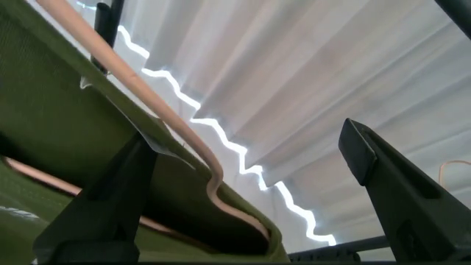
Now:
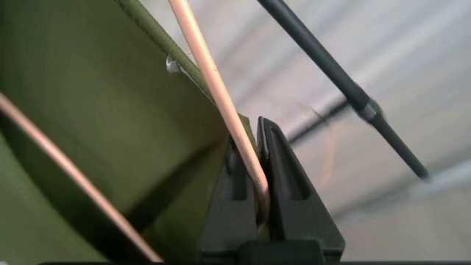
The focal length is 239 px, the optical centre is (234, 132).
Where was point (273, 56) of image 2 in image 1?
[425, 93]
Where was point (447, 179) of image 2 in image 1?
out of view
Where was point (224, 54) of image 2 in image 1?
[360, 85]
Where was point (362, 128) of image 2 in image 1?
out of view
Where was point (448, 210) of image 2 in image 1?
out of view
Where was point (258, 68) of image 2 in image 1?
[401, 104]
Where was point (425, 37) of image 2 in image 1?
out of view
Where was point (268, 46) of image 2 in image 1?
[420, 82]
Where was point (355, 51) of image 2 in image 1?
out of view
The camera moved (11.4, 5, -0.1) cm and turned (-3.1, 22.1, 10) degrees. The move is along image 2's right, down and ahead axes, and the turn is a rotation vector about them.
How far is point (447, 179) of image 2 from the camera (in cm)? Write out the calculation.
In image 1: out of view, so can't triangulate
Estimated depth ≈ 116.2 cm
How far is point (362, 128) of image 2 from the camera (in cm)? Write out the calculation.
In image 1: out of view, so can't triangulate
Estimated depth ≈ 119.7 cm
